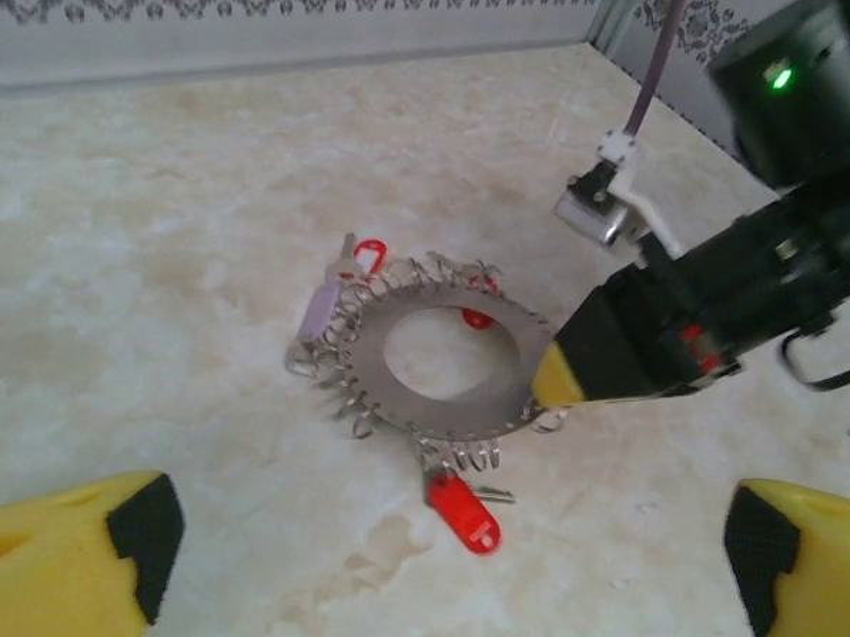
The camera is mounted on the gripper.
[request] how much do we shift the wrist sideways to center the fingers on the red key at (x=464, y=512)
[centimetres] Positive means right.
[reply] +0.7
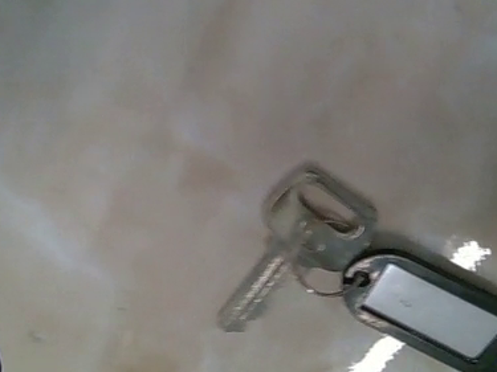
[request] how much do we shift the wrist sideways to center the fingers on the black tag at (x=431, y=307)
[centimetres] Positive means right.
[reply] +4.3
